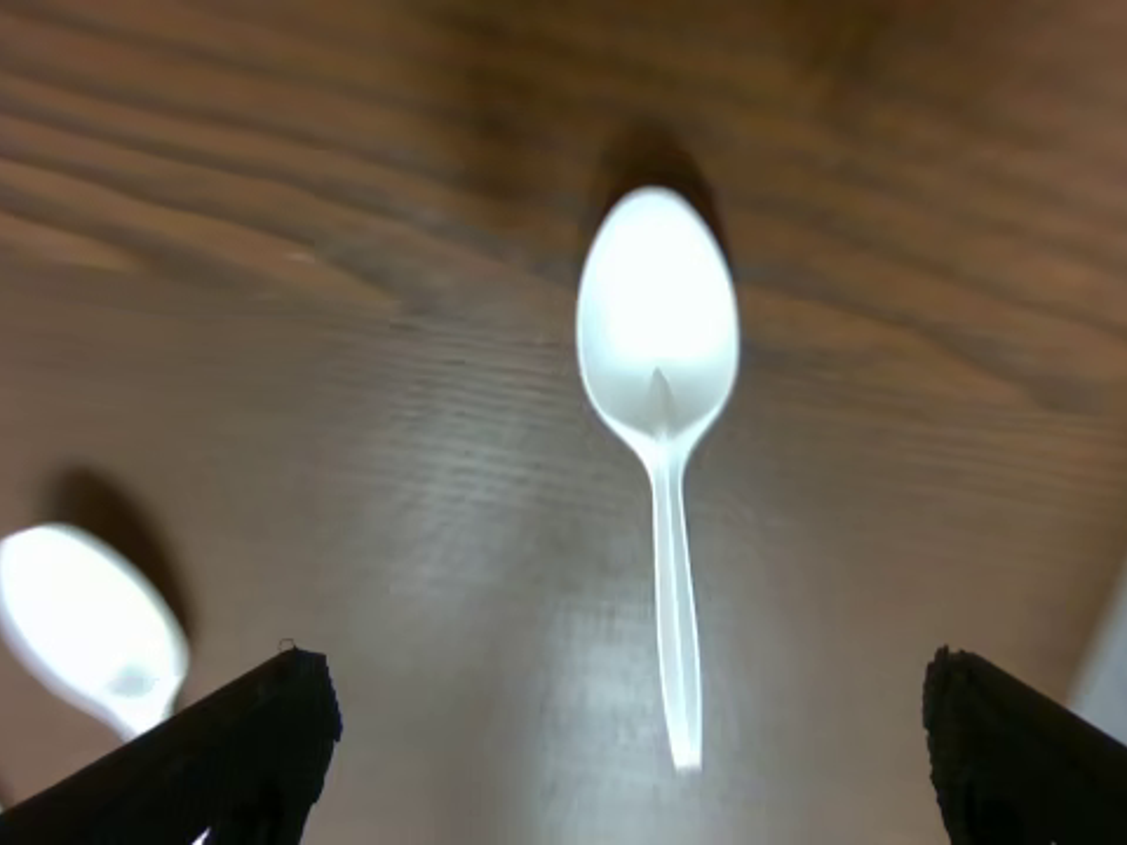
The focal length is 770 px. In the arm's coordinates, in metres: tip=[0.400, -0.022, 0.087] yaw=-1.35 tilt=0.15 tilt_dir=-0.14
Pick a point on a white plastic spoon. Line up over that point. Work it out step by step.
White plastic spoon: at (658, 320)
Spot straight below the gripper: (596, 434)
Offset right in the image ≈ 0.013 m
Offset up in the image ≈ 0.031 m
Image right, in the arm's axes = (cos(yaw), sin(yaw)) = (cos(-1.35), sin(-1.35)) = (0.219, -0.976)
Image up, in the arm's axes = (-sin(yaw), cos(yaw)) = (0.976, 0.219)
Move = offset right · image right + offset up · image up = 0.013 · (0.219, -0.976) + 0.031 · (0.976, 0.219) = (0.033, -0.006) m
Goal = tip + move = (0.400, -0.022) + (0.033, -0.006) = (0.433, -0.028) m
Length of the move = √(0.033² + (-0.006)²) = 0.034 m
Lined up to begin with (within 0.02 m)? 0.034 ≥ 0.02, so no
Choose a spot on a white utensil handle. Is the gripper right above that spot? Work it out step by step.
White utensil handle: at (675, 578)
Spot straight below the gripper: (596, 434)
Offset right in the image ≈ 0.021 m
Offset up in the image ≈ -0.041 m
Image right, in the arm's axes = (cos(yaw), sin(yaw)) = (cos(-1.35), sin(-1.35)) = (0.219, -0.976)
Image up, in the arm's axes = (-sin(yaw), cos(yaw)) = (0.976, 0.219)
Move = offset right · image right + offset up · image up = 0.021 · (0.219, -0.976) + (-0.041) · (0.976, 0.219) = (-0.035, -0.029) m
Goal = tip + move = (0.400, -0.022) + (-0.035, -0.029) = (0.365, -0.051) m
Length of the move = √((-0.035)² + (-0.029)²) = 0.045 m
Lined up (within 0.02 m)? 0.045 ≥ 0.02, so no
